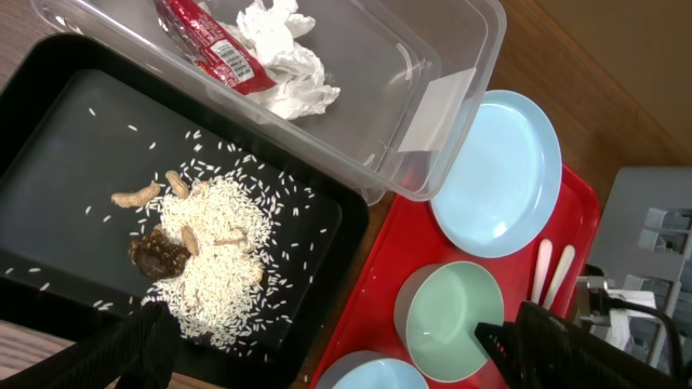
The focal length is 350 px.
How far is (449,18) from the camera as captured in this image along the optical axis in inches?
12.40

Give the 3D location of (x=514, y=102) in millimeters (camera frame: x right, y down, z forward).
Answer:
(195, -109, 407)

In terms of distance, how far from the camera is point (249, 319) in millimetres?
311

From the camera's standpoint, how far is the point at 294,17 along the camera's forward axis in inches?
11.15

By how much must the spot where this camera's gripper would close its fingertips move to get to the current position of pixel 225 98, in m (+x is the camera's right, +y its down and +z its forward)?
(-0.081, -0.099, 0.141)

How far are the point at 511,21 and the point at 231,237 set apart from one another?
1.360 ft

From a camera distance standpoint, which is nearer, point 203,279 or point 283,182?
point 203,279

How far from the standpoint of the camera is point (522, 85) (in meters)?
0.44

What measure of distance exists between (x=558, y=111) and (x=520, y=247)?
200 mm

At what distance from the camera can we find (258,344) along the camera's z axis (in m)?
0.32

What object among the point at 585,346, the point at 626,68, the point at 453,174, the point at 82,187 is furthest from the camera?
the point at 626,68

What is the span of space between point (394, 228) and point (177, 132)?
22.2 cm

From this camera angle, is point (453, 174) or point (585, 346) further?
point (453, 174)

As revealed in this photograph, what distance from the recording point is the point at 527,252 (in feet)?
1.45

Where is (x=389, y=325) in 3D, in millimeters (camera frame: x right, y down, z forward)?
(45, 136, 367)

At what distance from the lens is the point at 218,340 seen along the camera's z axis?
0.990 ft

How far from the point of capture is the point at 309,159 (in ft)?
1.01

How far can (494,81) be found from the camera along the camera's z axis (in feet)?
1.38

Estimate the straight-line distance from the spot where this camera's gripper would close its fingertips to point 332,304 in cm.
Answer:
21.9

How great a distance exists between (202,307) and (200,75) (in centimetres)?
19.2

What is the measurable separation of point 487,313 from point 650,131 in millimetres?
431

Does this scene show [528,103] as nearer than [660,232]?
Yes

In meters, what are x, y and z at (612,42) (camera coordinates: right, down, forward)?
(0.384, -0.221, 0.501)

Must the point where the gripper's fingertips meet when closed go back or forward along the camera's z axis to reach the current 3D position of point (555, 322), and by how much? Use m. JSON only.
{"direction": "back", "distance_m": 0.017}

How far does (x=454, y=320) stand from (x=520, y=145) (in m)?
0.22

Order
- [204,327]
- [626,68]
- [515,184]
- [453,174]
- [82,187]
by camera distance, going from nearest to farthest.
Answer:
[82,187] → [204,327] → [453,174] → [515,184] → [626,68]

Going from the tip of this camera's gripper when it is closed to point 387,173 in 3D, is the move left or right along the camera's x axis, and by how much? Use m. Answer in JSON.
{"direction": "right", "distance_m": 0.040}
